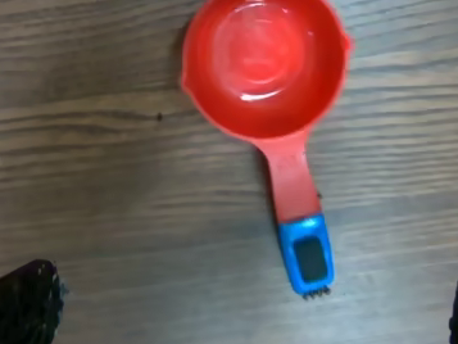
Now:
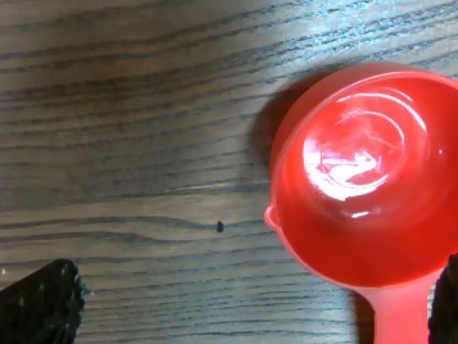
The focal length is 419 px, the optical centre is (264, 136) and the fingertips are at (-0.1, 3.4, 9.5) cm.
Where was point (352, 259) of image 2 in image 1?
[251, 122]
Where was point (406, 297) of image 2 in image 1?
[289, 146]
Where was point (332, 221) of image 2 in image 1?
[239, 102]
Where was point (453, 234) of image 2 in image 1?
[317, 97]
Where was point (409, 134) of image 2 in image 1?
[288, 32]
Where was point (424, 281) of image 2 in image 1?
[299, 132]
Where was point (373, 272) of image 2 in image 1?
[265, 129]
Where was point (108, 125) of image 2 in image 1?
[72, 40]
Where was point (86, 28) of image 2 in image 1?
out of view
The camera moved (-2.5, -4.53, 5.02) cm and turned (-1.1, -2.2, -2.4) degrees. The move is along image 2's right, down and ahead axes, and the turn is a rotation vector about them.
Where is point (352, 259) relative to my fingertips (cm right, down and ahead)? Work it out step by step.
In image 1: (251, 122)
Lens distortion: small
Without the rotation = (251, 122) rotated by (1.1, 2.2, 2.4) degrees = (268, 114)
Disparity in y = 114 − 259 = -145 px
Pixels from centre = 114 − 136 = -22 px
Depth = (focal length × move down − pixels from centre × move ahead) / disparity = (419 × (-4.53) − (-22) × 5.02) / (-145) = (-1898.07 − (-110.44)) / (-145) = -1787.63 / (-145) = 12.3 cm
Right of the camera = (x − centre x) × depth / focal length = (352 − 264) × 12.3 / 419 = 2.6 cm
Down from the camera = (y − centre y) × depth / focal length = (259 − 136) × 12.3 / 419 = 3.6 cm
Offset = (right, down, depth) − fingertips = (2.6, 3.6, 12.3) − (-0.1, 3.4, 9.5) = (2.7, 0.2, 2.8) cm
Would the fingertips close on that exact spot? no
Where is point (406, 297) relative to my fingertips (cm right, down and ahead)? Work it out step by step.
In image 1: (289, 146)
Lens distortion: small
Without the rotation = (289, 146) rotated by (1.1, 2.2, 2.4) degrees = (305, 139)
Disparity in y = 139 − 297 = -158 px
Pixels from centre = 139 − 136 = 3 px
Depth = (focal length × move down − pixels from centre × move ahead) / disparity = (419 × (-4.53) − 3 × 5.02) / (-158) = (-1898.07 − 15.06) / (-158) = -1913.13 / (-158) = 12.1 cm
Right of the camera = (x − centre x) × depth / focal length = (406 − 264) × 12.1 / 419 = 4.1 cm
Down from the camera = (y − centre y) × depth / focal length = (297 − 136) × 12.1 / 419 = 4.6 cm
Offset = (right, down, depth) − fingertips = (4.1, 4.6, 12.1) − (-0.1, 3.4, 9.5) = (4.2, 1.2, 2.6) cm
Would the fingertips close on that exact spot? no
